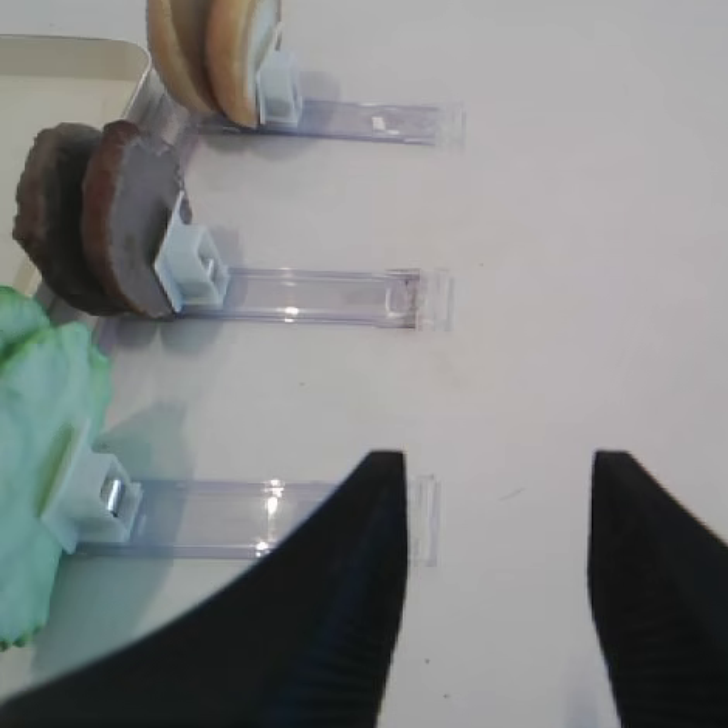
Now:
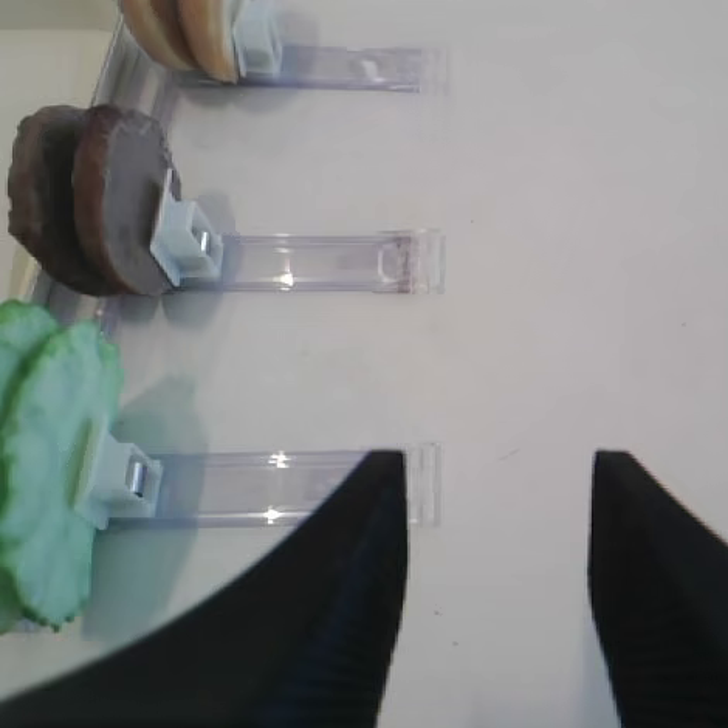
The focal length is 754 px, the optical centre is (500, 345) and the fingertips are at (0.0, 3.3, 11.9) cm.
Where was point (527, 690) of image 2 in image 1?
out of view
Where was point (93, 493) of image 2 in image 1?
[65, 504]
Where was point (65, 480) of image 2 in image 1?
[36, 484]
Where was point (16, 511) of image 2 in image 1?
out of view
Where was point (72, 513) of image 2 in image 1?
[38, 522]
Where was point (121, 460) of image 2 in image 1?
[99, 471]
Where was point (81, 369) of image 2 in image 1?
[68, 369]
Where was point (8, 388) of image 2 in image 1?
out of view
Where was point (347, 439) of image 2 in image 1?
[341, 470]
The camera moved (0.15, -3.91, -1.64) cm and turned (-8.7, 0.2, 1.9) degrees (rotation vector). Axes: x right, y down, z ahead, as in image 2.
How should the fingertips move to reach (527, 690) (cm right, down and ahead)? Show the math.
Same point in image 1: out of view, so can't triangulate
Depth ≈ 32.3 cm
Right of the camera ≈ 1.2 cm
Down from the camera ≈ 14.6 cm
Offset = (right, down, depth) - fingertips = (1.2, 14.6, 32.3) - (0.0, 3.3, 11.9) = (1.2, 11.3, 20.4) cm
Between the fingers? no
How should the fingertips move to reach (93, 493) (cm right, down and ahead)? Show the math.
Same point in image 1: (65, 504)
Lens distortion: small
Corrected for the turn = (65, 504) rotated by (8.7, -0.2, -1.9) degrees = (74, 401)
Shift in y = 401 - 493 = -92 px
Pixels from centre = 401 - 345 = 56 px
Depth = (focal length * move down - pixels from centre * move ahead) / shift = (754 * (-3.91) - 56 * (-1.64)) / (-92) = (-2948.14 - (-91.84)) / (-92) = -2856.3 / (-92) = 31.0 cm
Right of the camera ≈ -16.5 cm
Down from the camera ≈ 6.0 cm
Offset = (right, down, depth) - fingertips = (-16.5, 6.0, 31.0) - (0.0, 3.3, 11.9) = (-16.5, 2.7, 19.1) cm
Between the fingers? no
